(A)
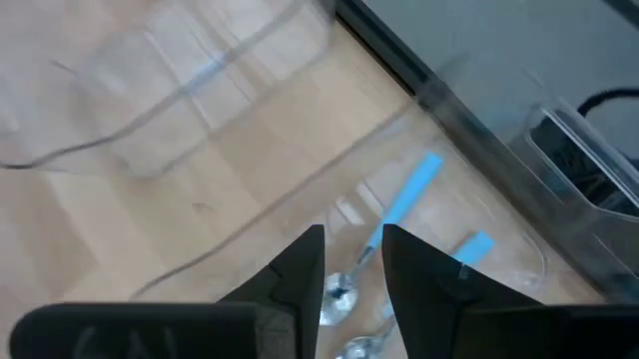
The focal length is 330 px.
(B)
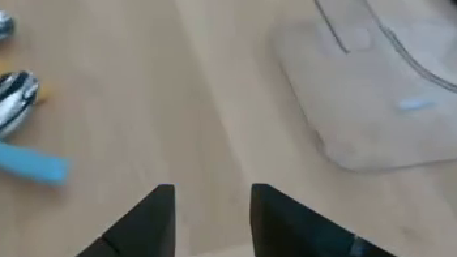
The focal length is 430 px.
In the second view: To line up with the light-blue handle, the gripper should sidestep left.
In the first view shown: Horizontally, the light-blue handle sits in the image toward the right.
